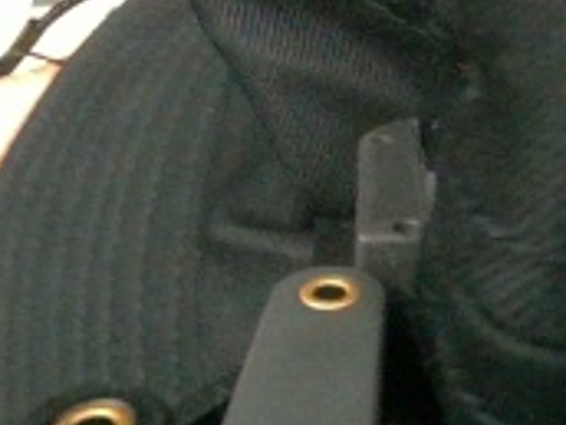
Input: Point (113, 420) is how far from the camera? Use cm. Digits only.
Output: 6.5
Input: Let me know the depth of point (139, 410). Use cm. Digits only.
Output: 6.5
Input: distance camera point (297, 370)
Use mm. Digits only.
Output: 67
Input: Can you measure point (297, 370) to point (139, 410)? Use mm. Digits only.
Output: 14
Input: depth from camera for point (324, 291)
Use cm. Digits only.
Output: 8.0
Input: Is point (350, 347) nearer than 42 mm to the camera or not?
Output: No.
